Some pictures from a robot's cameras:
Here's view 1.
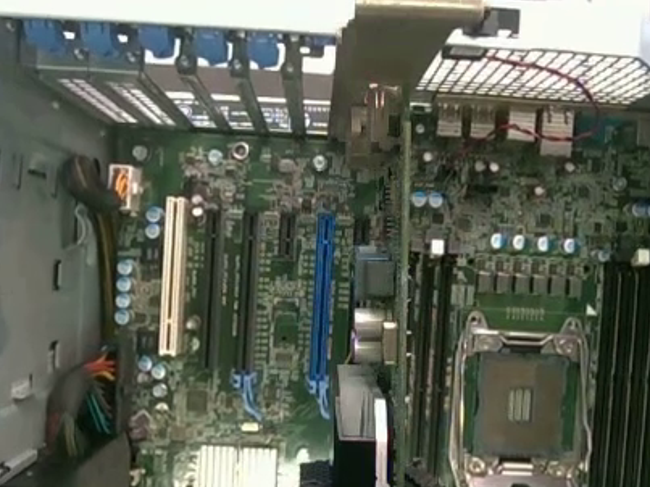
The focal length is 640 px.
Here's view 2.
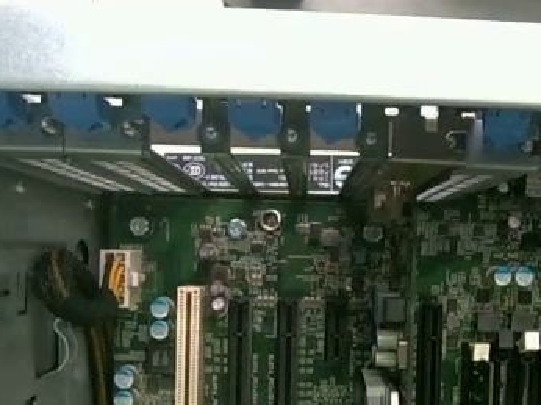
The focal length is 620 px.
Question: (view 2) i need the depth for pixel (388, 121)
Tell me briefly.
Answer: About 15.8 cm from the camera.

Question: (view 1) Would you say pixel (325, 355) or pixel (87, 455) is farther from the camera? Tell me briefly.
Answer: Pixel (325, 355) is further away.

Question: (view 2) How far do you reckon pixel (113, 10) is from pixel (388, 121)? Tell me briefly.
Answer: 7.1 cm or so.

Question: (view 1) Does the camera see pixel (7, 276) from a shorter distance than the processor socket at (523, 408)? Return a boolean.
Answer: True

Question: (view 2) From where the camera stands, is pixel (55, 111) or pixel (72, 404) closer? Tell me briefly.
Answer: Pixel (55, 111) is closer to the camera.

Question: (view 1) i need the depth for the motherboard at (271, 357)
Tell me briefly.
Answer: It's roughly 35.5 cm from the lens.

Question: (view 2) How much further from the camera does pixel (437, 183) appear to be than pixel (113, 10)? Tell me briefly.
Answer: By about 6.4 cm.

